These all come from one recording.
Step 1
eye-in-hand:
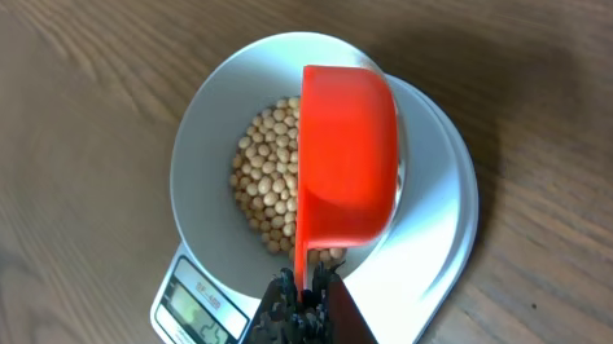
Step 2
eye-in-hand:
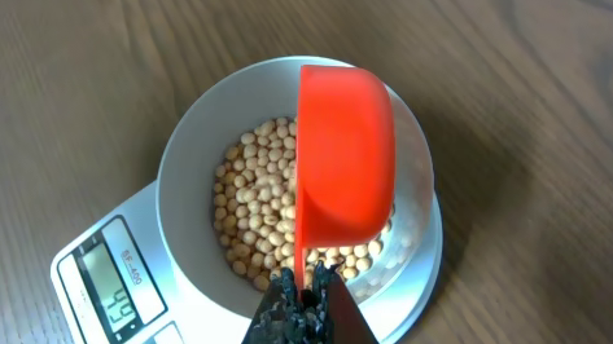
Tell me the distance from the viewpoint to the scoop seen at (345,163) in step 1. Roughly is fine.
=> Depth: 10 cm.
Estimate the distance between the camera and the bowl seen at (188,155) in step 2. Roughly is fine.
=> Depth: 20 cm.
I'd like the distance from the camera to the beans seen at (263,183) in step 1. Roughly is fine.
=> Somewhere near 22 cm.
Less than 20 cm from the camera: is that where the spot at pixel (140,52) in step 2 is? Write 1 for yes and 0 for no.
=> 0
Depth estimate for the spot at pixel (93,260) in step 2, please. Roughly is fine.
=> About 25 cm from the camera.
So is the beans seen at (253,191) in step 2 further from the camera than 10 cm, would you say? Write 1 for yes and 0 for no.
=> 1
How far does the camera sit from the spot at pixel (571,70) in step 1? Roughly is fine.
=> About 21 cm.
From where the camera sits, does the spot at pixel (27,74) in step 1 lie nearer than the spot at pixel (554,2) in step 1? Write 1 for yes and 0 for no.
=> 0
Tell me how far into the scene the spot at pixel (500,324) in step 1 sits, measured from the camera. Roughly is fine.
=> It's about 21 cm away.
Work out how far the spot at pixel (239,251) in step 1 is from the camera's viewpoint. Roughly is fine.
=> Looks like 21 cm.
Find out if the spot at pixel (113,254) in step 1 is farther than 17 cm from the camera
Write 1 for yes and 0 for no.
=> 1
